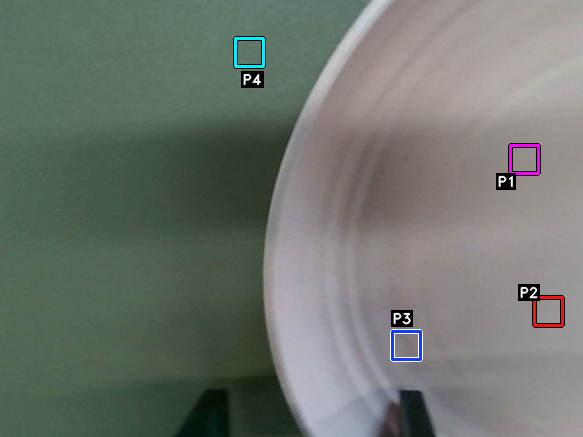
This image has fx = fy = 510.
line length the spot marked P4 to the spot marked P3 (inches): 3.6
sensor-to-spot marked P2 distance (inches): 5.6
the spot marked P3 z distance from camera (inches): 5.7
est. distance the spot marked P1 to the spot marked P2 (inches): 1.8
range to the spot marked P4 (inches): 5.2
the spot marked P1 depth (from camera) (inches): 5.2
